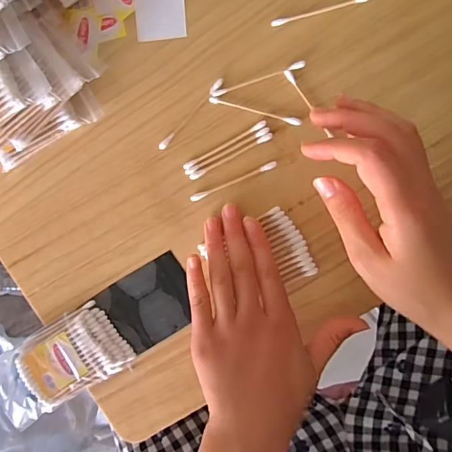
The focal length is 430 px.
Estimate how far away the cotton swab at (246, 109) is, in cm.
33.3
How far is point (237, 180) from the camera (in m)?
0.338
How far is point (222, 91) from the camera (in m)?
0.329
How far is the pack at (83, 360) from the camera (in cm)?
36.6
